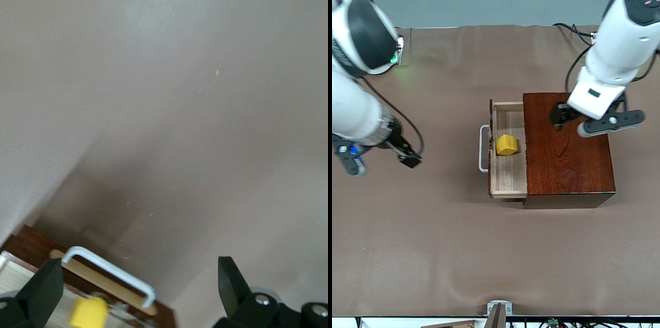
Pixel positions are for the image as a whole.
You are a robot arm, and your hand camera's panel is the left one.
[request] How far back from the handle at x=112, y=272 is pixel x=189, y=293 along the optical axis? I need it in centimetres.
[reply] Around 22.8 centimetres.
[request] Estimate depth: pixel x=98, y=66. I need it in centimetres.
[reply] Around 46.4 centimetres.
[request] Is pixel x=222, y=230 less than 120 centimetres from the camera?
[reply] Yes.
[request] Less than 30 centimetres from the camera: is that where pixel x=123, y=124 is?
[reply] No.
